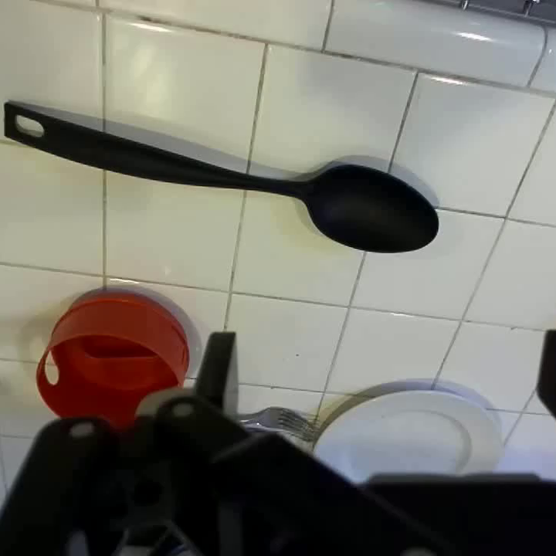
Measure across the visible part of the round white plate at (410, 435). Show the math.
Real span ≈ 19.6 cm
Edge pixels: (316, 442), (499, 427)
Span in the image = √((499 − 316)² + (442 − 427)²) = 184 px
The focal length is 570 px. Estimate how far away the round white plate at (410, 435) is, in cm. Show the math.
Depth = focal length × real span / span in the image = 570 × 19.6 / 184 = 60.7 cm
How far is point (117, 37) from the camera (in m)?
0.392
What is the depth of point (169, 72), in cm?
40.6
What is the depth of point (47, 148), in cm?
41.4
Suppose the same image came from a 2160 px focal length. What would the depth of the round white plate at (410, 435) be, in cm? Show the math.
Depth = focal length × real span / span in the image = 2160 × 19.6 / 184 = 230.1 cm
